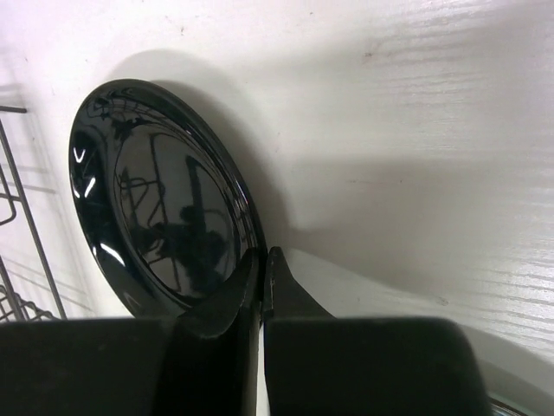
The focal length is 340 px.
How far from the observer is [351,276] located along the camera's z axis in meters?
0.149

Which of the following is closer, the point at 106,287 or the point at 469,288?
the point at 469,288

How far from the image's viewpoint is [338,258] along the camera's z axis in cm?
14.9

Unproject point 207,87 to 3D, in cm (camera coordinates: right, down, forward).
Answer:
(-3.2, -5.5, 15.4)

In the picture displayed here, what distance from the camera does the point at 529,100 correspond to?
0.098 meters

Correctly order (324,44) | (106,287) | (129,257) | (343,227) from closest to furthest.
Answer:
(324,44) < (343,227) < (129,257) < (106,287)

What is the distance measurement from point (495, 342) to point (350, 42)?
4.77 inches

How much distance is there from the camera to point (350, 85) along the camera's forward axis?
12.2cm

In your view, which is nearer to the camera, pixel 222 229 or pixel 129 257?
pixel 222 229

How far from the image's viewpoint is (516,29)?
9.4cm

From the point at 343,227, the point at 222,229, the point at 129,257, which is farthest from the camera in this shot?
the point at 129,257

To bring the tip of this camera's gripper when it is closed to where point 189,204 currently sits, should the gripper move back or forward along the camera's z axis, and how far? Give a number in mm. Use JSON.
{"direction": "forward", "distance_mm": 27}

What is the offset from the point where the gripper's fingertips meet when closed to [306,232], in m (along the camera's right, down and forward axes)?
(0.018, -0.009, 0.004)

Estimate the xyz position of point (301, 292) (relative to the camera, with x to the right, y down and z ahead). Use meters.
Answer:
(0.006, 0.022, 0.093)

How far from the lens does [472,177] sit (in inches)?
4.41

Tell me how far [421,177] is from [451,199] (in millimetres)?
13

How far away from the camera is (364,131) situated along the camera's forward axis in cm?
12.5

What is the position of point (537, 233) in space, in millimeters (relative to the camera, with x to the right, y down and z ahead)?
(82, 7, 108)

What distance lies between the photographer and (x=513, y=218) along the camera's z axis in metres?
0.110

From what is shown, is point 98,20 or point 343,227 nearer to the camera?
point 343,227

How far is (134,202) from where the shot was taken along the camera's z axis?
0.199 meters

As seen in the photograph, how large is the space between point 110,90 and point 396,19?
135 mm

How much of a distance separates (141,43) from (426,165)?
143 mm

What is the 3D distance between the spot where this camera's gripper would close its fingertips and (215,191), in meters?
0.040

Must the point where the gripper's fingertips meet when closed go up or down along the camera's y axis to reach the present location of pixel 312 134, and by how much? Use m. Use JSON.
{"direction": "up", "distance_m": 0.049}

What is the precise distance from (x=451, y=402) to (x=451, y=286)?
11.2 cm

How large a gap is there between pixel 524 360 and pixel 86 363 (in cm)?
14.7
